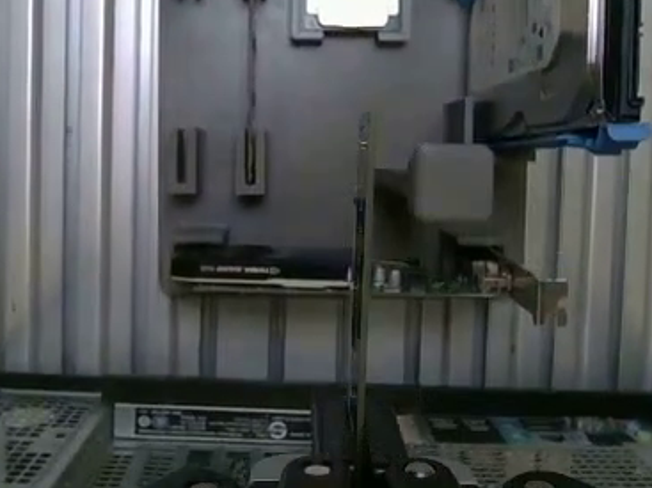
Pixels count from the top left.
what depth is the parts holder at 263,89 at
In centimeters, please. 38.3 centimeters
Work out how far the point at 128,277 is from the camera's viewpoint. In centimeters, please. 39.8 centimeters
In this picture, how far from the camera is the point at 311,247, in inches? 15.4 inches
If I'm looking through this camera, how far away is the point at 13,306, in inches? 15.5 inches
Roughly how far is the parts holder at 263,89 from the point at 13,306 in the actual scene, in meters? 0.189 meters
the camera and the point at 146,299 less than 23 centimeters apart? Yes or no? no
